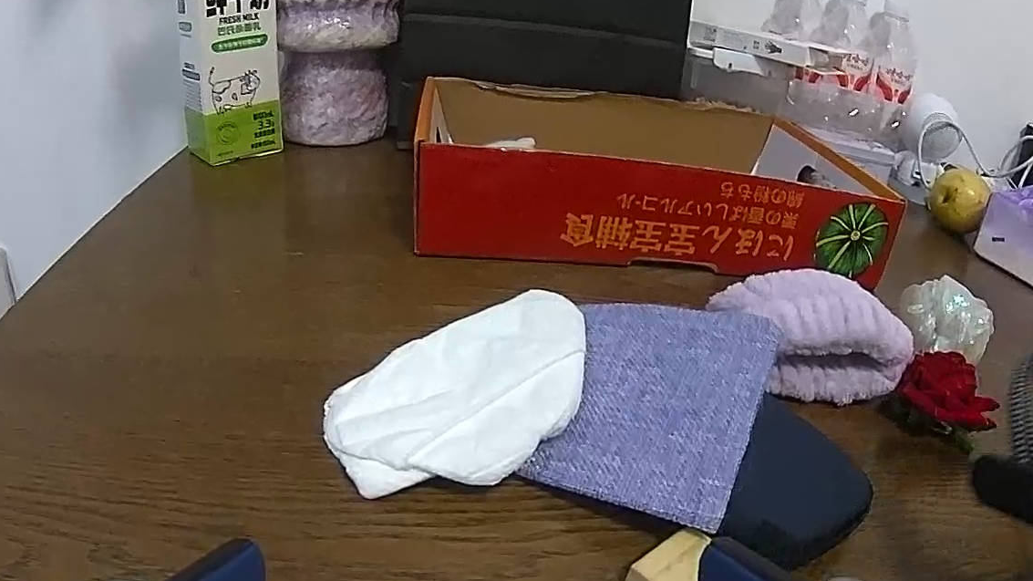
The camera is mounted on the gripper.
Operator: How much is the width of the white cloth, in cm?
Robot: The white cloth: about 10.0 centimeters.
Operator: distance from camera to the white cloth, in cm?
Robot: 25.3 centimeters.
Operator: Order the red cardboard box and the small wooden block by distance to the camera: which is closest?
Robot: Should be the small wooden block.
